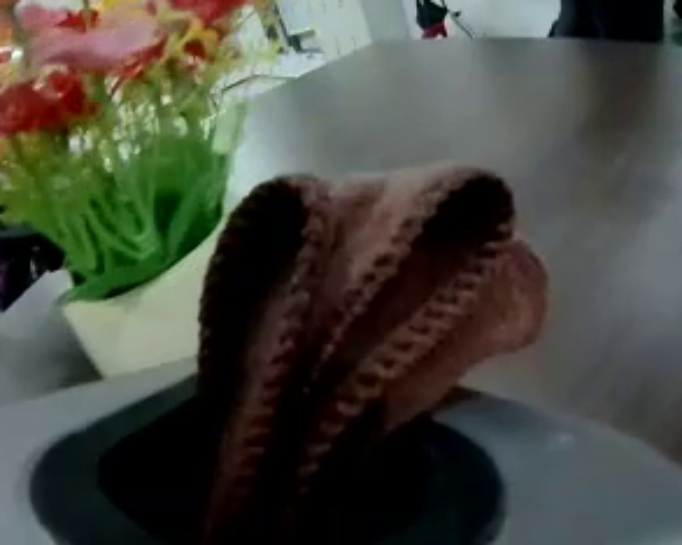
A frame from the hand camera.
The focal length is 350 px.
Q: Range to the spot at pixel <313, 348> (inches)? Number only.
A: 4.2
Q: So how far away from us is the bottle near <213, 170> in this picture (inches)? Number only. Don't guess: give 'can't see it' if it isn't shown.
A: can't see it
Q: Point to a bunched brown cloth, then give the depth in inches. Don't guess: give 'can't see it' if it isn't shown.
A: <357, 278>, 4.0 inches
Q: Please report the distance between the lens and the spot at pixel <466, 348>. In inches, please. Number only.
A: 4.5
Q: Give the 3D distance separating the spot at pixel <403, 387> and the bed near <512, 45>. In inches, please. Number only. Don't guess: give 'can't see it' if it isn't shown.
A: can't see it
